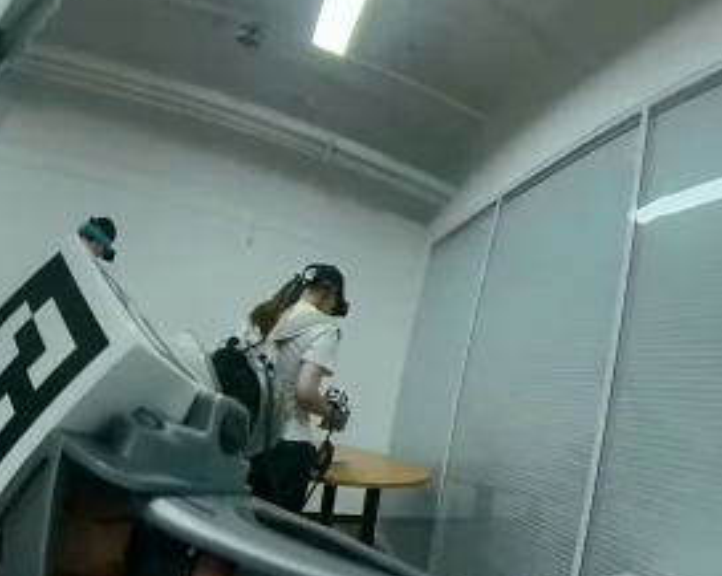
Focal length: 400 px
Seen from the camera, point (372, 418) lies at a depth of two hundred ninety-eight centimetres.
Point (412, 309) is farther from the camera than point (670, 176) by two hundred seventeen centimetres.
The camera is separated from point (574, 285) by one hundred forty centimetres.
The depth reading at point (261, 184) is three hundred twenty-five centimetres.
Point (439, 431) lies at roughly two hundred eighteen centimetres from the camera.
